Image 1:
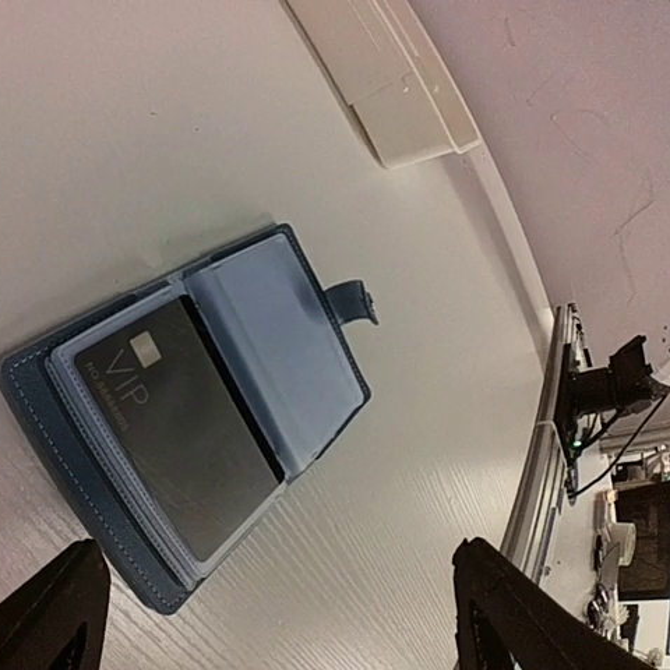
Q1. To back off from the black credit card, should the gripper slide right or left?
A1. right

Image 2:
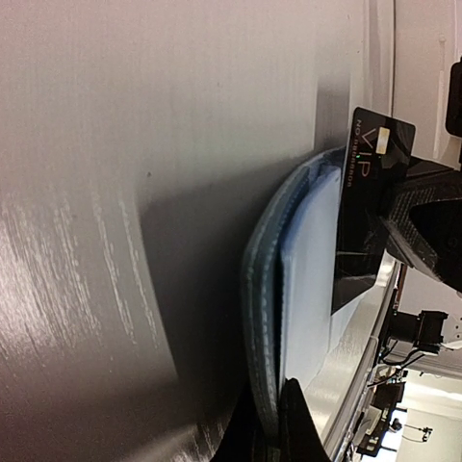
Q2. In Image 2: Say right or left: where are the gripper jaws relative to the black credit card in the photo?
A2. left

